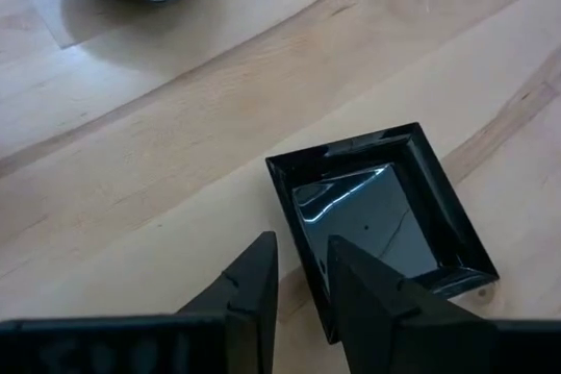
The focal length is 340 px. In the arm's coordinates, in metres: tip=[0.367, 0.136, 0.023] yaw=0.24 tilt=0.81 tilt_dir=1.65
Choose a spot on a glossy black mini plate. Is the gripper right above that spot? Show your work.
Glossy black mini plate: pixel (363, 188)
Spot straight below the gripper: (306, 248)
Offset right in the image ≈ 0.025 m
Offset up in the image ≈ 0.026 m
Image right, in the arm's axes = (cos(yaw), sin(yaw)) = (cos(0.24), sin(0.24)) = (0.971, 0.238)
Image up, in the arm's axes = (-sin(yaw), cos(yaw)) = (-0.238, 0.971)
Move = offset right * image right + offset up * image up = 0.025 * (0.971, 0.238) + 0.026 * (-0.238, 0.971) = (0.018, 0.031) m
New position = tip + move = (0.367, 0.136) + (0.018, 0.031) = (0.385, 0.167) m
Distance to move = sqrt(0.018^2 + 0.031^2) = 0.036 m
Lined up (within 0.02 m)? 0.036 >= 0.02, so no
